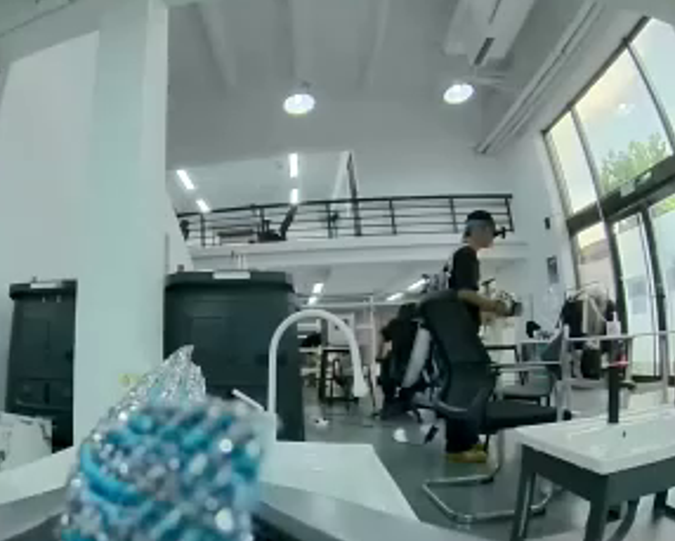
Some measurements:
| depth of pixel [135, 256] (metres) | 0.93 |
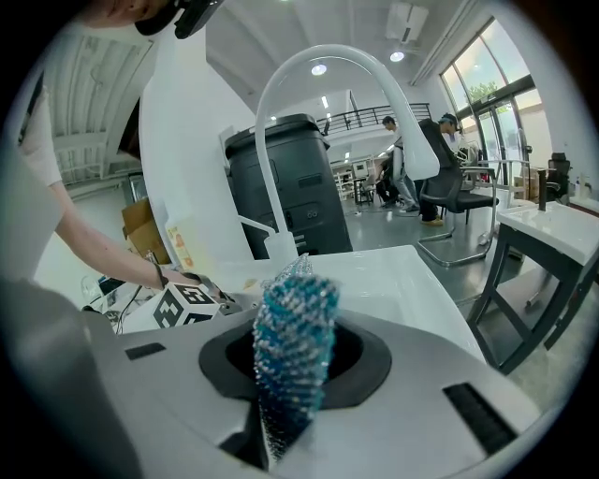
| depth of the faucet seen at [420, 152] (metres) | 0.08 |
